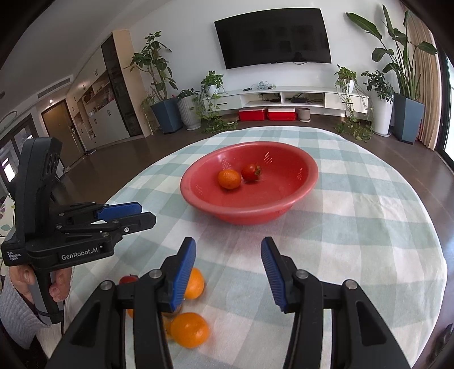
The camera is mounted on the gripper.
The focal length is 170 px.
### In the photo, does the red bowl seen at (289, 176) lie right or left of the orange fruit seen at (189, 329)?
right

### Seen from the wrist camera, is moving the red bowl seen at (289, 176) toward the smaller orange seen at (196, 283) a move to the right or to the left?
left

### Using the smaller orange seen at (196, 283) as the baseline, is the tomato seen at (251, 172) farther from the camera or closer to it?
farther

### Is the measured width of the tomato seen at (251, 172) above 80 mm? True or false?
false

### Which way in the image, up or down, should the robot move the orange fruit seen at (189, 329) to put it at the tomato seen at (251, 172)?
up

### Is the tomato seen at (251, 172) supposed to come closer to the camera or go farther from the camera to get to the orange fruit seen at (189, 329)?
closer

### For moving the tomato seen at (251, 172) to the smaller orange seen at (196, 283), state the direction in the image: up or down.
down

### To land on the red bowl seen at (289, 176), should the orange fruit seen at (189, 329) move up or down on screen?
up

